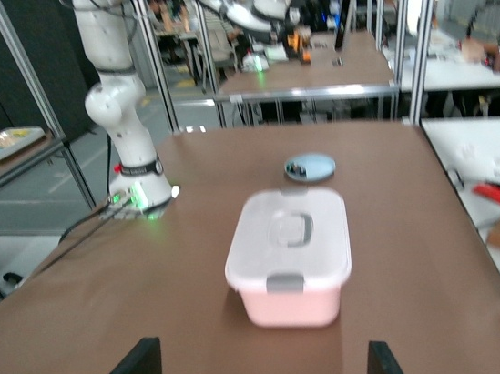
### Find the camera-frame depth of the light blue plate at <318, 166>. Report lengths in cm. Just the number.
130.9

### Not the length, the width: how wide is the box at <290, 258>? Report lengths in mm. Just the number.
230

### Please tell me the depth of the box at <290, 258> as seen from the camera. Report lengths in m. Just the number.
0.661

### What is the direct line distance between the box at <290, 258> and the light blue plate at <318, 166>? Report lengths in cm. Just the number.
71.1

